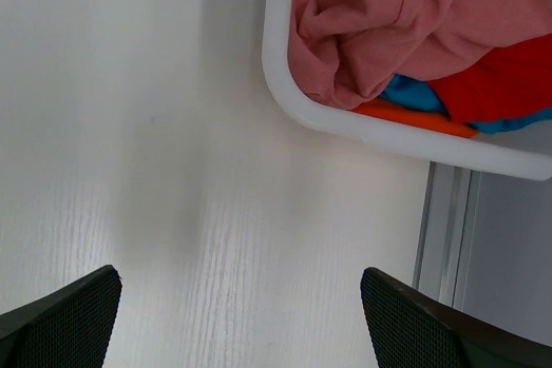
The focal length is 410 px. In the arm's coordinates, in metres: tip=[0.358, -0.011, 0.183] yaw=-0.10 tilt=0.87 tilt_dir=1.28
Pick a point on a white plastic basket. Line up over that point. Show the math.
White plastic basket: at (545, 161)
Going straight down, the gripper lands at: (190, 242)
Offset right in the picture ~ 0.215 m
Offset up in the picture ~ 0.058 m
Picture right, in the arm's axes = (cos(yaw), sin(yaw)) = (cos(-0.10), sin(-0.10)) = (0.995, -0.100)
Picture up, in the arm's axes = (-sin(yaw), cos(yaw)) = (0.100, 0.995)
Move = offset right * picture right + offset up * picture up = 0.215 * (0.995, -0.100) + 0.058 * (0.100, 0.995) = (0.220, 0.036) m
Goal = tip + move = (0.358, -0.011) + (0.220, 0.036) = (0.578, 0.025) m
Length of the move = sqrt(0.220**2 + 0.036**2) = 0.223 m
Already lined up (within 0.02 m)? 0.223 >= 0.02, so no
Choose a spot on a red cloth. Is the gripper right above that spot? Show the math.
Red cloth: at (531, 76)
Going straight down, the gripper lands at: (190, 242)
Offset right in the picture ~ 0.200 m
Offset up in the picture ~ 0.111 m
Picture right, in the arm's axes = (cos(yaw), sin(yaw)) = (cos(-0.10), sin(-0.10)) = (0.995, -0.100)
Picture up, in the arm's axes = (-sin(yaw), cos(yaw)) = (0.100, 0.995)
Move = offset right * picture right + offset up * picture up = 0.200 * (0.995, -0.100) + 0.111 * (0.100, 0.995) = (0.210, 0.090) m
Goal = tip + move = (0.358, -0.011) + (0.210, 0.090) = (0.568, 0.079) m
Length of the move = sqrt(0.210**2 + 0.090**2) = 0.228 m
Lined up (within 0.02 m)? 0.228 >= 0.02, so no
